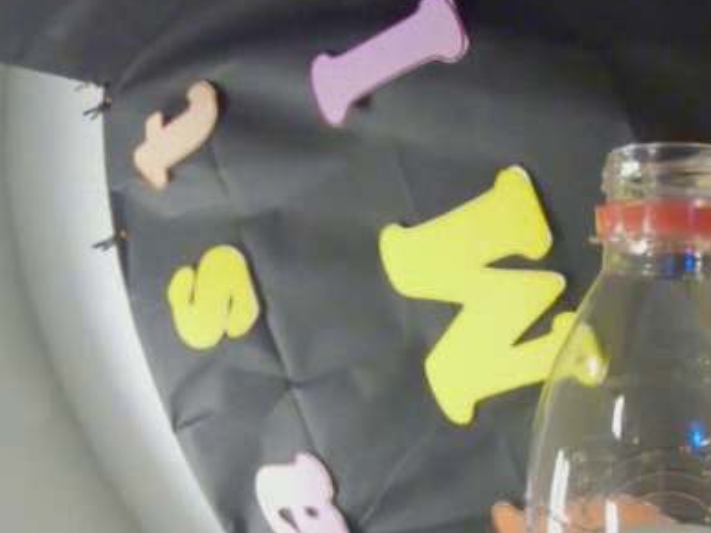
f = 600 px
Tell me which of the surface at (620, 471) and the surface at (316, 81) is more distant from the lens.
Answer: the surface at (316, 81)
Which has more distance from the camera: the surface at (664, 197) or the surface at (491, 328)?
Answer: the surface at (491, 328)
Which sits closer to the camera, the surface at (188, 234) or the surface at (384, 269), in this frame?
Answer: the surface at (384, 269)
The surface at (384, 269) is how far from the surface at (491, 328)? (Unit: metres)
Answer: 0.202 meters
